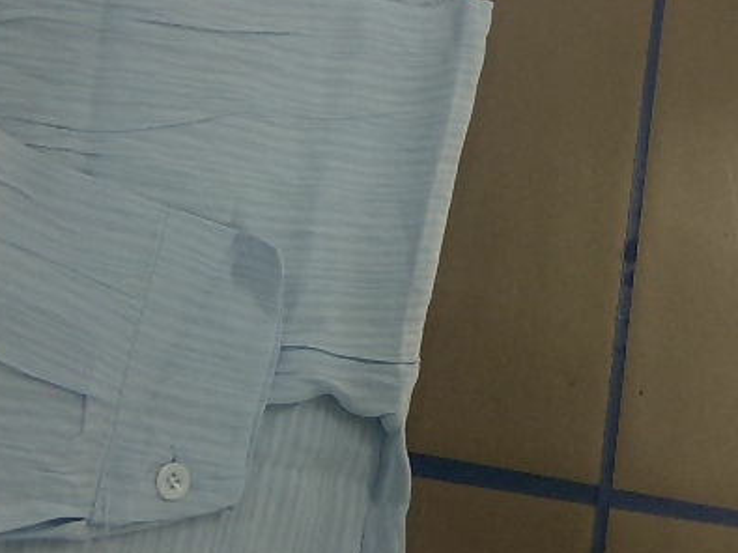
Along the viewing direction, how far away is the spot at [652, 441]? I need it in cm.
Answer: 47.3 centimetres
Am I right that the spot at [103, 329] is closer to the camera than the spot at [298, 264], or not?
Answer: yes
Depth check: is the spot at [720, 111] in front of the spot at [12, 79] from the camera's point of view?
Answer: no
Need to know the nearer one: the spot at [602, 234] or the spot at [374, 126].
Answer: the spot at [374, 126]
